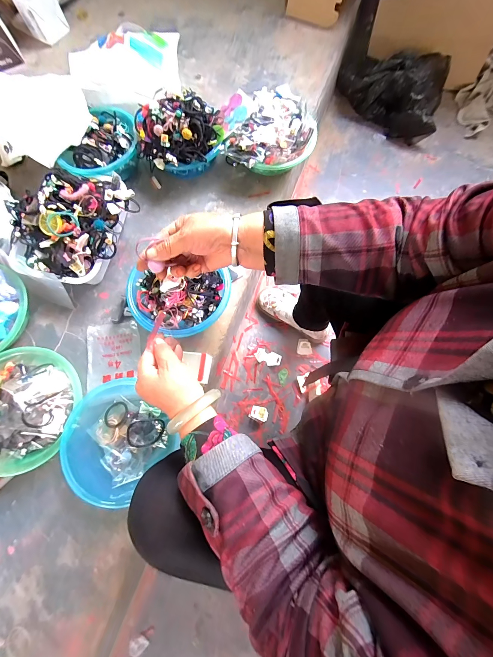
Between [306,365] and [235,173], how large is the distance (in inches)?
23.47

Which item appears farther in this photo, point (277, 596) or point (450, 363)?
point (277, 596)

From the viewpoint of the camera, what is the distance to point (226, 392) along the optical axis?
758 mm

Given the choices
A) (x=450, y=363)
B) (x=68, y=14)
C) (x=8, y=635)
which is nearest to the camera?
(x=450, y=363)

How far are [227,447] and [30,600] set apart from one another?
1.866ft

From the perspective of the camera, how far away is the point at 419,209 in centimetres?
28.6

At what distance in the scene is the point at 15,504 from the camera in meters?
0.541

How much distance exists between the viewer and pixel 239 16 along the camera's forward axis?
97.6 centimetres

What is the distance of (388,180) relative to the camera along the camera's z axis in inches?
38.02

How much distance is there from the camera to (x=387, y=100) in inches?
37.71

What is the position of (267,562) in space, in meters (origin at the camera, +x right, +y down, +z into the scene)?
(0.019, 0.213, 0.242)

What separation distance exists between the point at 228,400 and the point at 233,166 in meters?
0.673

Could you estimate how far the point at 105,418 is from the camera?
557mm

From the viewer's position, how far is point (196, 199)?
74.2 cm

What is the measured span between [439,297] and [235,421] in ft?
2.032

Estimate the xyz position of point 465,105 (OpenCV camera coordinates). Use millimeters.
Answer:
(851, -867, 1033)

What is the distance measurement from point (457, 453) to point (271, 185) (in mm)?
814

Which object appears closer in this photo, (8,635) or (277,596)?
(277,596)

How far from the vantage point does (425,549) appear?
5.90 inches

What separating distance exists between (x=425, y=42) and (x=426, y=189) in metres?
0.650

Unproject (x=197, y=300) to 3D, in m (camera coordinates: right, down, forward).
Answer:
(-0.110, -0.062, 0.592)

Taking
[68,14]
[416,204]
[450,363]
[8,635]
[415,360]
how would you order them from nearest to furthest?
[450,363]
[415,360]
[416,204]
[8,635]
[68,14]

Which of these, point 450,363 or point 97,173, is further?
point 97,173
